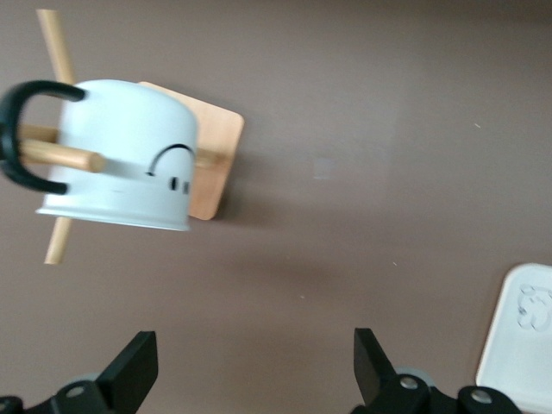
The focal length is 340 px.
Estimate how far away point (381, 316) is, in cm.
49.8
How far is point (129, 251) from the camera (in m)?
0.513
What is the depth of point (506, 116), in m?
0.446
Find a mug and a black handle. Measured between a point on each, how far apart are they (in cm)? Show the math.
Mug: pixel (139, 127), depth ≈ 20.1 cm
Black handle: pixel (14, 103), depth ≈ 17.2 cm
Gap in the image plane ≈ 5.3 cm
Depth gap = 20.1 - 17.2 = 2.9 cm
Straight-line distance = sqrt(gap in the image plane^2 + depth gap^2) = sqrt(5.3^2 + 2.9^2) = 6.0 cm
